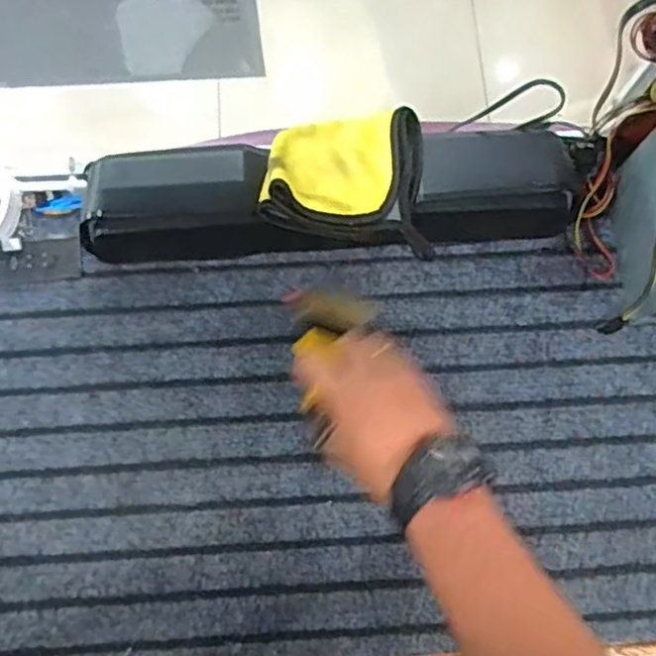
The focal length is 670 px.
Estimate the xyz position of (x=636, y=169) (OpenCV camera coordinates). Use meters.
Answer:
(0.267, -0.137, 0.580)

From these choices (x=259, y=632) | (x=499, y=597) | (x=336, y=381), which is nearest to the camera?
(x=499, y=597)

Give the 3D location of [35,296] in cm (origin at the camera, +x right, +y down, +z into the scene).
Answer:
(-27.0, -2.9, 61.9)

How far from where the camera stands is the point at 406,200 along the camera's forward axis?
1.770ft

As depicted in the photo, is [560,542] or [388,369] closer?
[388,369]

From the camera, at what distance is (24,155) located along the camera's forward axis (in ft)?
2.14

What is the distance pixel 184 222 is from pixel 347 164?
143 millimetres

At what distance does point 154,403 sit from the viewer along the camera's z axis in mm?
596

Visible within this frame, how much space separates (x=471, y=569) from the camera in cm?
38.8

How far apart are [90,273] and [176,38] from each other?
244 millimetres

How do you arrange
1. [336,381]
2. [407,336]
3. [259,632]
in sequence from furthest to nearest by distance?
[407,336] > [259,632] > [336,381]

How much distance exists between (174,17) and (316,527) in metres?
0.41

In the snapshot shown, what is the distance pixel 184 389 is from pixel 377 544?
8.45 inches

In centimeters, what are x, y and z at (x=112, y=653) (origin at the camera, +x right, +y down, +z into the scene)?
(-17.6, 26.6, 54.8)

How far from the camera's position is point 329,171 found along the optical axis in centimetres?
56.1

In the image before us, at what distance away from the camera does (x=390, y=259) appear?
2.056ft

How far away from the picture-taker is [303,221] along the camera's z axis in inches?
21.21

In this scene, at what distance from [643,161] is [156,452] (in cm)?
48.6

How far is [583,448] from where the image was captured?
1.933 ft

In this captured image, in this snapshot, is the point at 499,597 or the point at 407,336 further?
the point at 407,336

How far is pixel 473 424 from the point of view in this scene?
592 mm

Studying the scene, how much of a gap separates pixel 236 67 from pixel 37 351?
30.6 cm
